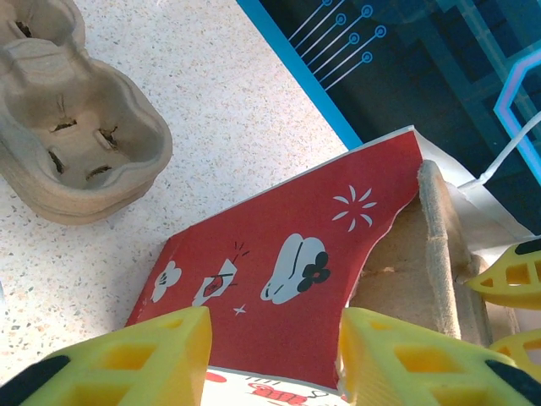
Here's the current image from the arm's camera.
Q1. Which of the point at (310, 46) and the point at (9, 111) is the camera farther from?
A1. The point at (310, 46)

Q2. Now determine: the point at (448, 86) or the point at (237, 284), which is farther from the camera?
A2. The point at (448, 86)

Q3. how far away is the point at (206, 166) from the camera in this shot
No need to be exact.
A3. About 39 cm

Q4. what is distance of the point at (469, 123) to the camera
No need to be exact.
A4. About 51 cm

